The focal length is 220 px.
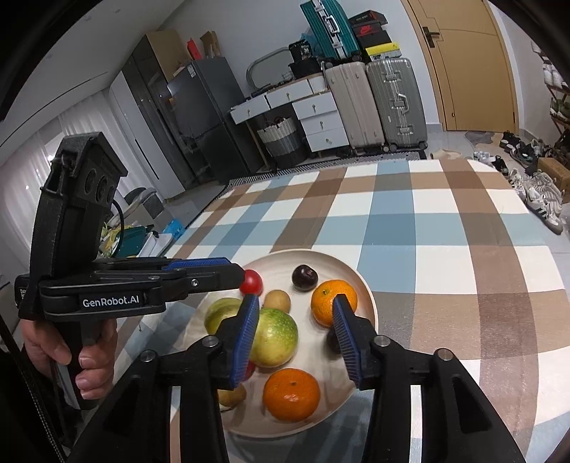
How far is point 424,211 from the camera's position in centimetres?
25.6

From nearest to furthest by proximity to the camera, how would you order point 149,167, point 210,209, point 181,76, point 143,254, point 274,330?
point 274,330 < point 210,209 < point 143,254 < point 181,76 < point 149,167

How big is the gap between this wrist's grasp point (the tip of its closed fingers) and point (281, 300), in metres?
0.08

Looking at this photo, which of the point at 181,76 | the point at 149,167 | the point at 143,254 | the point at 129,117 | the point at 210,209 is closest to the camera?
the point at 210,209

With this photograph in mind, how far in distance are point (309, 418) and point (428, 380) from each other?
0.10 meters

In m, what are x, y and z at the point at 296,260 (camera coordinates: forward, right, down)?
(0.249, 0.001, 0.015)

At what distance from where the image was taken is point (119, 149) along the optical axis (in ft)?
7.68

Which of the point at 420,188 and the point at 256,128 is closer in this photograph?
the point at 420,188

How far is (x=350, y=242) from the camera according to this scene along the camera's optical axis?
0.27 meters

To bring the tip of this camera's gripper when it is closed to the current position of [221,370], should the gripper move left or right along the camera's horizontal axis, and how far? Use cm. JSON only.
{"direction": "left", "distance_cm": 2.8}

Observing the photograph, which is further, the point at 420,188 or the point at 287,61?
the point at 287,61

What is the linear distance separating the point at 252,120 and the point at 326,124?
2.621 ft

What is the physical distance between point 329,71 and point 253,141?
1.09 m

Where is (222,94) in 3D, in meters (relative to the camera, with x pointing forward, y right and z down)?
(1.691, -0.719, -1.511)

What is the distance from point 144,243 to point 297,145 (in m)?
1.54

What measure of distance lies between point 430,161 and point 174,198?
3.56 metres

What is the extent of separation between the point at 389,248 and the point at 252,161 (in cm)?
213.3

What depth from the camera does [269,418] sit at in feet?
0.44

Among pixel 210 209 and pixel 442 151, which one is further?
pixel 442 151

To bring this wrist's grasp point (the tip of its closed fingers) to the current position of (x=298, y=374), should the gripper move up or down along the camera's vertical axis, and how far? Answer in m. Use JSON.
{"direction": "down", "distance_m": 0.052}

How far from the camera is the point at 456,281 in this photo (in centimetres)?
16.8

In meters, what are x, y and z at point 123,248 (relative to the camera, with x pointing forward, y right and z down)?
(0.691, -0.701, 0.004)

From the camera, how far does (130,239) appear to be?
716 mm

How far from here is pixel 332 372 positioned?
0.15 m

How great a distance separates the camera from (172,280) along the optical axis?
0.375 ft

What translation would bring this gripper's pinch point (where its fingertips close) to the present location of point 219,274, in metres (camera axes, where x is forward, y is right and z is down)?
(0.018, -0.055, -0.017)

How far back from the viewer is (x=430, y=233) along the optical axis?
0.23m
